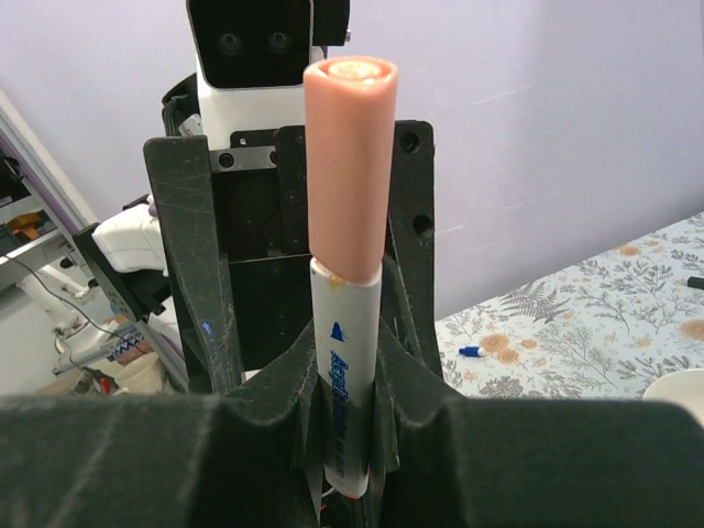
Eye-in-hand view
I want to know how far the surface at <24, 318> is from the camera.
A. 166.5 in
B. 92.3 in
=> B. 92.3 in
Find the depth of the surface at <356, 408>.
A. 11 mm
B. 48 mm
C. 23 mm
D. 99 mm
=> D. 99 mm
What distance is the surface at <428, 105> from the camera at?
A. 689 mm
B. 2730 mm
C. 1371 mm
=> A. 689 mm
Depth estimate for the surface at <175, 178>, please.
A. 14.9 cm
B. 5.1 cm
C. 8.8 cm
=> A. 14.9 cm
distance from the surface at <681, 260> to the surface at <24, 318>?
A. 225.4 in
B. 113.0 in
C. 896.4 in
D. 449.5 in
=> B. 113.0 in
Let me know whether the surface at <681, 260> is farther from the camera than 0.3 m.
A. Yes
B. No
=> A. Yes
